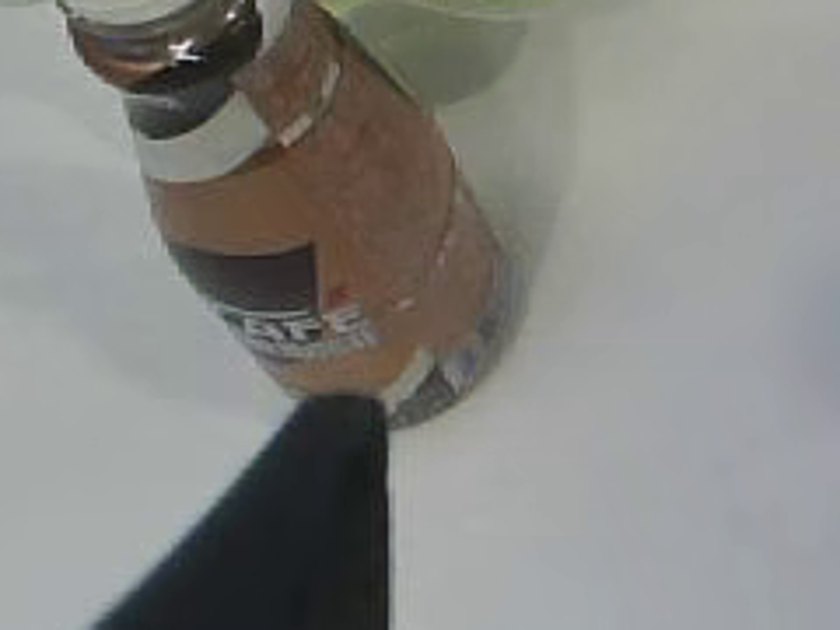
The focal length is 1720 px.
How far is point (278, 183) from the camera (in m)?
0.304
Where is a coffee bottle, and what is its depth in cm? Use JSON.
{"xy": [320, 215], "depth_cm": 31.2}
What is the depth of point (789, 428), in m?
0.367
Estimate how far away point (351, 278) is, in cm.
32.4
